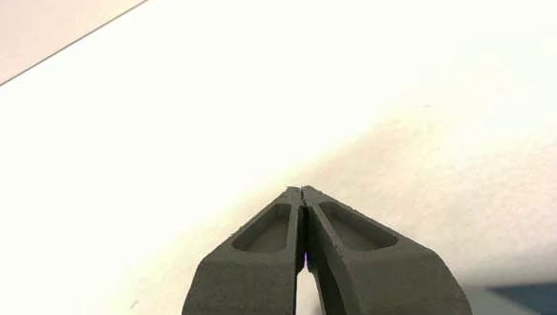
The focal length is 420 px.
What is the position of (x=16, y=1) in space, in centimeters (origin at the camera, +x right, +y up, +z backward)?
(-18.6, 11.1, -28.3)

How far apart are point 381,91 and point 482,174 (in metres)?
0.091

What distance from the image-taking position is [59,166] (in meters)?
0.335

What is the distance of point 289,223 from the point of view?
10.7 centimetres

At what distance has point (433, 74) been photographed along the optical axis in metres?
0.306

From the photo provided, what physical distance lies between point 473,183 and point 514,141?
42mm

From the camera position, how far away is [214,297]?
0.074 m

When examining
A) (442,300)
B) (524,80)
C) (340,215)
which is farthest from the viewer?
(524,80)

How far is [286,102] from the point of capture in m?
0.318

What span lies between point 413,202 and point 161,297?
19.3cm

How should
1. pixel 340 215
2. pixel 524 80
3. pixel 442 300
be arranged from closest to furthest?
1. pixel 442 300
2. pixel 340 215
3. pixel 524 80

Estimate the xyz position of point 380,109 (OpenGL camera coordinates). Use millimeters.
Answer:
(76, 36, -307)

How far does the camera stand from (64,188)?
331mm

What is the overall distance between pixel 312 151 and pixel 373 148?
0.044m

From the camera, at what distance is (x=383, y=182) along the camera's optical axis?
11.76 inches

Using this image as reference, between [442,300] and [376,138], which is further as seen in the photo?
[376,138]

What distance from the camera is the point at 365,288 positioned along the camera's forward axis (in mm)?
77

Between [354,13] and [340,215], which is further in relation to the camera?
[354,13]

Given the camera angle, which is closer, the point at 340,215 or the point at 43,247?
the point at 340,215

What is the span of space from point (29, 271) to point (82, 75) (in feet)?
0.532

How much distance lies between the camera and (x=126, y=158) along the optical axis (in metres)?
0.328

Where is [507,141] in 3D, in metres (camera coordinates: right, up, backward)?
(0.161, 0.011, -0.291)

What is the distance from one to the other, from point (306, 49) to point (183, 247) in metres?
0.178
